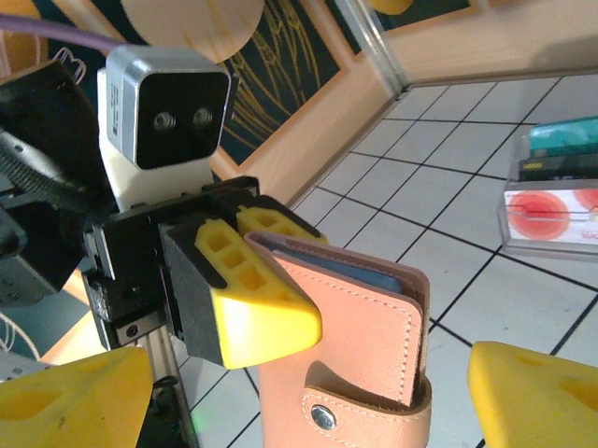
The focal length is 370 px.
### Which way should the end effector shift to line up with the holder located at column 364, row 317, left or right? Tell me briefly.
Right, that's it.

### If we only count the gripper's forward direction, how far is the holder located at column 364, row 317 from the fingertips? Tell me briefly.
It's 0.02 m.

